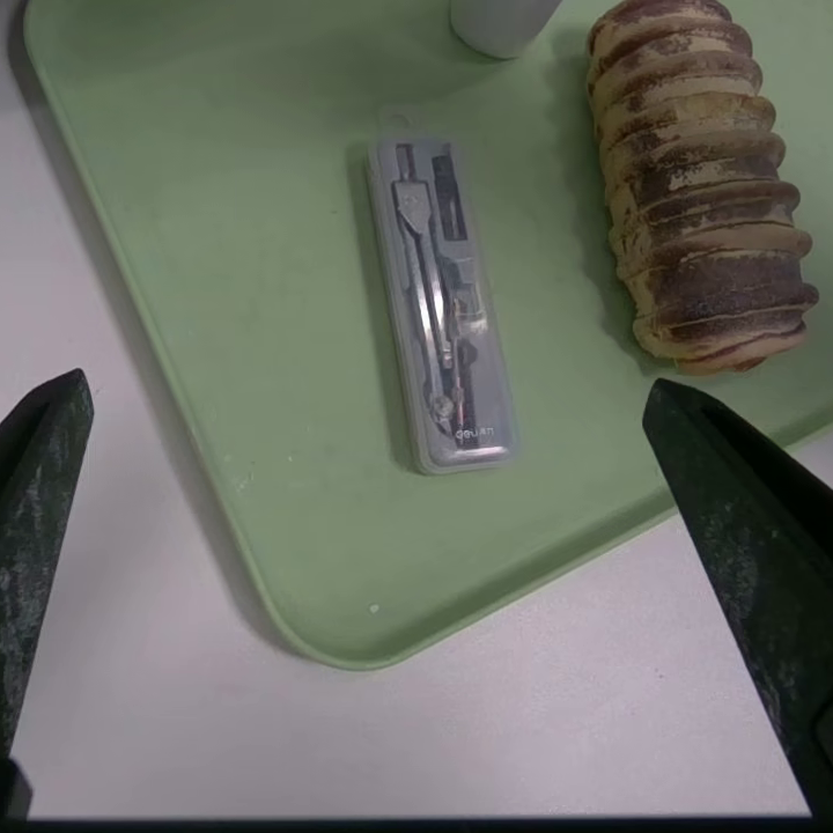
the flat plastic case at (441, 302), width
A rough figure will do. roughly 3cm
